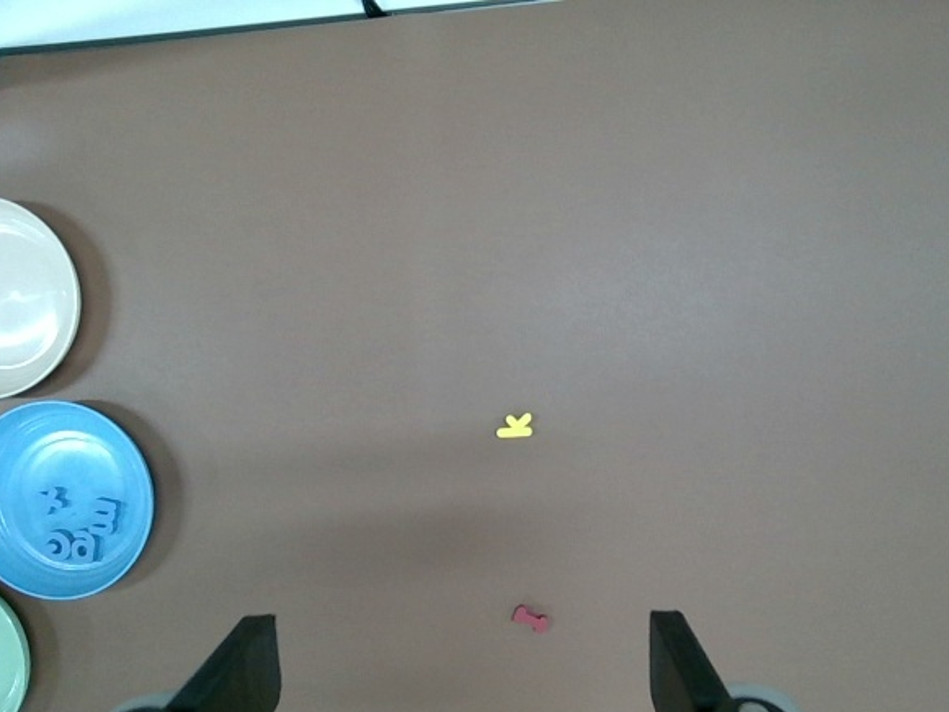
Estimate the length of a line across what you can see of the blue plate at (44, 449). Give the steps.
True size ~ 19.6 cm
Edges: (66, 402), (66, 600)
Apparent size = 600 - 402 = 198 px
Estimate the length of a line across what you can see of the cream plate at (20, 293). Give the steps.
True size ~ 17.4 cm
Edges: (30, 211), (30, 387)
Apparent size = 387 - 211 = 176 px
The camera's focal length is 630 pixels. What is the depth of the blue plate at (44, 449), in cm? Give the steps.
Depth = focal length * true size / apparent size = 630 * 19.6 / 198 = 62.4 cm
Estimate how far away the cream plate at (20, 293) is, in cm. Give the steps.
Depth = focal length * true size / apparent size = 630 * 17.4 / 176 = 62.3 cm
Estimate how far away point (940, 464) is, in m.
0.59
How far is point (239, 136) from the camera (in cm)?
61.6
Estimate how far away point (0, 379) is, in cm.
62.7
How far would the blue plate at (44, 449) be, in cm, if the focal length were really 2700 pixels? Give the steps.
Depth = focal length * true size / apparent size = 2700 * 19.6 / 198 = 267.3 cm
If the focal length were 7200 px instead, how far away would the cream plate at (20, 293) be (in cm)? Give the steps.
Depth = focal length * true size / apparent size = 7200 * 17.4 / 176 = 711.8 cm
